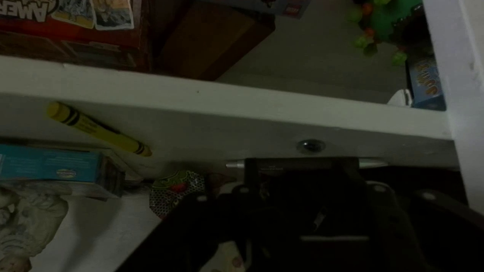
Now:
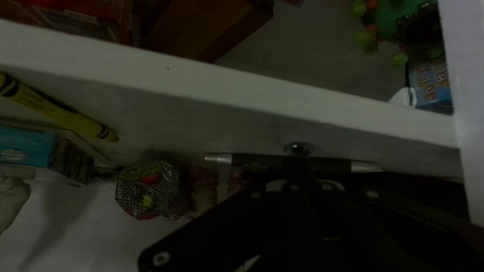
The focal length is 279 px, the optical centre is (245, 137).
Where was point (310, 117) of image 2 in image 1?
[319, 123]
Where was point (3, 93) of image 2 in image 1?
[68, 123]
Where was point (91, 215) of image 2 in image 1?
[117, 227]
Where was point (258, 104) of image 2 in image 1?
[274, 115]
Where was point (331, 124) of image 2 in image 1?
[338, 127]
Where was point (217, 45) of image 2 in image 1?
[224, 59]
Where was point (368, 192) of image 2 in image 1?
on the gripper
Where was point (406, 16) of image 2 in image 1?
[401, 19]
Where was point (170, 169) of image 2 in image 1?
[196, 177]
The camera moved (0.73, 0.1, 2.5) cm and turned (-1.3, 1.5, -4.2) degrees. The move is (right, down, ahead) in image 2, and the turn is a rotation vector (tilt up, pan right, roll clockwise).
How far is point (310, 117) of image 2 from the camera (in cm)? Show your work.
Same point in image 1: (319, 123)
Lens distortion: small
With the camera's turn undone = (319, 123) rotated by (1.3, -1.5, 4.2) degrees = (312, 122)
Disparity in y = 122 − 117 = 5 px, too small to triangulate
Estimated depth ≈ 14.5 cm
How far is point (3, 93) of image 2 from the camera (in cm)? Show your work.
Same point in image 1: (68, 123)
Lens distortion: small
With the camera's turn undone = (68, 123) rotated by (1.3, -1.5, 4.2) degrees = (59, 103)
Disparity in x = 59 − 3 = 56 px
Pixels from centre = 59 − 245 = -186 px
Depth = (focal length × move right − pixels from centre × move ahead) / disparity = (279 × 0.73 − (-186) × 2.5) / 56 = (203.67 − (-465)) / 56 = 668.67 / 56 = 11.9 cm
